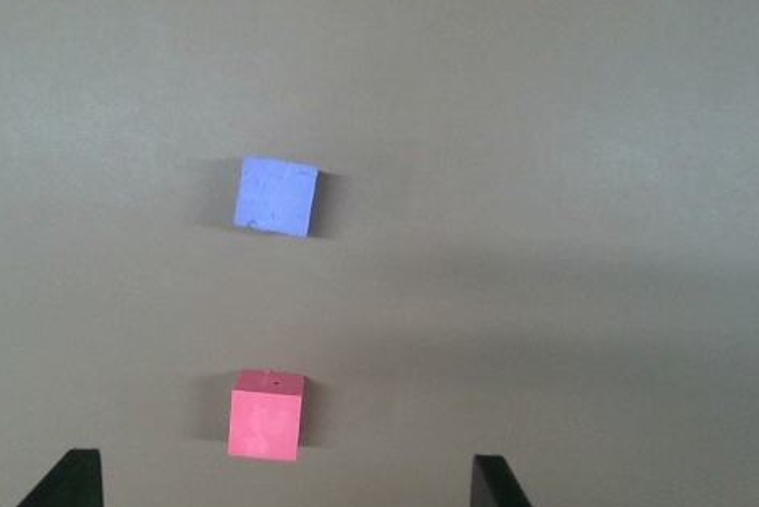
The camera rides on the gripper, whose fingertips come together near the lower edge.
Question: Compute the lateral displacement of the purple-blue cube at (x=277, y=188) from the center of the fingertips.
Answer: 31 millimeters to the left

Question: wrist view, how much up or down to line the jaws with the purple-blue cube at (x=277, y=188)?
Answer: 84 millimeters up

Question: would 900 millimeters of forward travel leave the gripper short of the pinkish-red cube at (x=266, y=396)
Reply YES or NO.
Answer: NO

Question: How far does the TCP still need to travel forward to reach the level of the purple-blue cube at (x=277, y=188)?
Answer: about 361 millimeters

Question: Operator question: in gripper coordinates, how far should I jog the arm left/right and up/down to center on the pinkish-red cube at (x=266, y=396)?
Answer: 42 millimeters to the left, 92 millimeters down

